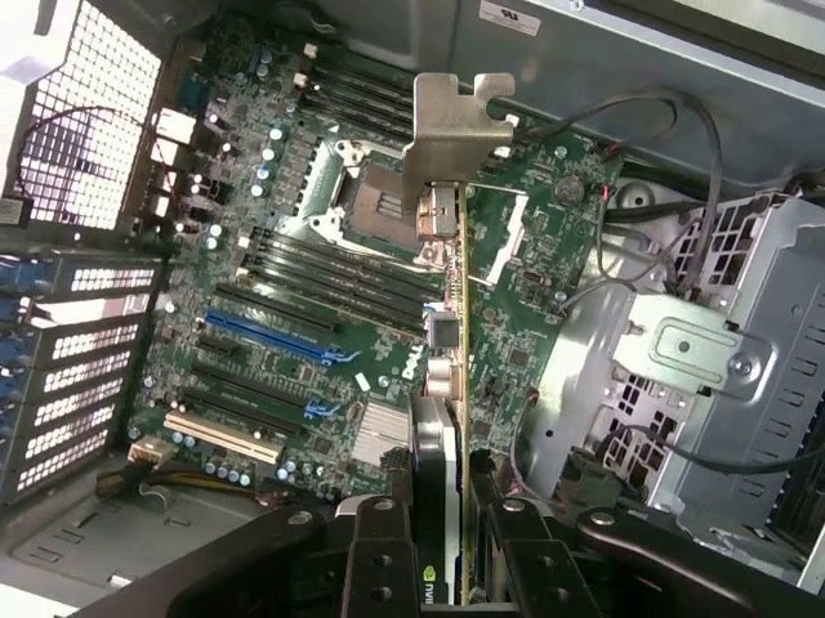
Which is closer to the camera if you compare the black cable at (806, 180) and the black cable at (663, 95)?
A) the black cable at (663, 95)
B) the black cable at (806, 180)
A) the black cable at (663, 95)
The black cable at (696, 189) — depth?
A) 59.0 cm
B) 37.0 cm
B) 37.0 cm
